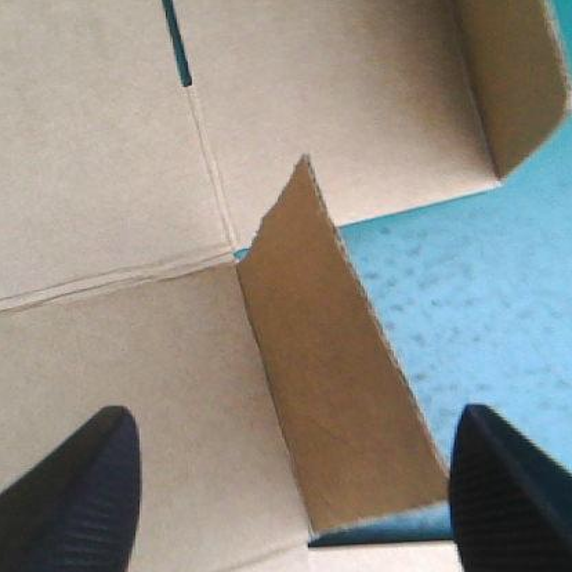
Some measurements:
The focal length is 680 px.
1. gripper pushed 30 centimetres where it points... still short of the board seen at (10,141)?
no
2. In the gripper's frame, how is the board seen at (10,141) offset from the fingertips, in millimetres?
90 millimetres to the left / 35 millimetres up / 120 millimetres forward
